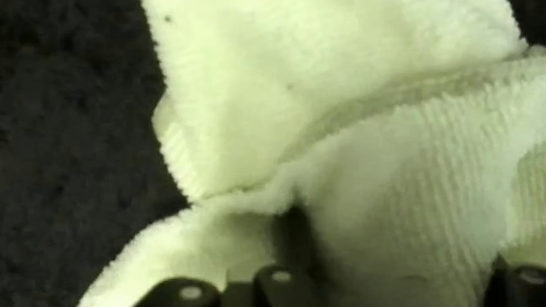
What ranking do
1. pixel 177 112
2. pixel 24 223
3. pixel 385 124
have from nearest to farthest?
pixel 385 124 → pixel 177 112 → pixel 24 223

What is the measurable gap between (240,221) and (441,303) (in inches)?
1.90

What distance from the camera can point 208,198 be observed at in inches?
5.85

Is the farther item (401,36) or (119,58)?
(119,58)

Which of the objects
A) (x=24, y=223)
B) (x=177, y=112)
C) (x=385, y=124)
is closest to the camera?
(x=385, y=124)

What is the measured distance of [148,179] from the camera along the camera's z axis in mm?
183

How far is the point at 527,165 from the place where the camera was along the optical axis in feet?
0.46

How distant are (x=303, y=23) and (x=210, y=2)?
0.88 inches

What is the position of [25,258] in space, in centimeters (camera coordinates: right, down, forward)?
(-7.8, 3.3, 19.1)

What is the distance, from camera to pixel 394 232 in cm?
13.3

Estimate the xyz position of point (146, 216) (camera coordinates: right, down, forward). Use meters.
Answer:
(-0.039, 0.019, 0.188)

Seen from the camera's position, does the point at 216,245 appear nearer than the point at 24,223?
Yes

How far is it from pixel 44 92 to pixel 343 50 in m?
0.09

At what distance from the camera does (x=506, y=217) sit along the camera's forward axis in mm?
137

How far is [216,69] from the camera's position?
0.479ft

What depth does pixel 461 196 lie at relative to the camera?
0.13 m

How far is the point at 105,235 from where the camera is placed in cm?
18.9

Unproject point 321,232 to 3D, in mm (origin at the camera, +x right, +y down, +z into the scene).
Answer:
(11, 18, 141)

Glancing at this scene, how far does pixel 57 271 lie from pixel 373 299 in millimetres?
107

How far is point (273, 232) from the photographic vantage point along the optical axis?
14.5cm

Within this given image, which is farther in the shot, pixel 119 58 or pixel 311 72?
pixel 119 58

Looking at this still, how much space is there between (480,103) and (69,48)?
0.11 m
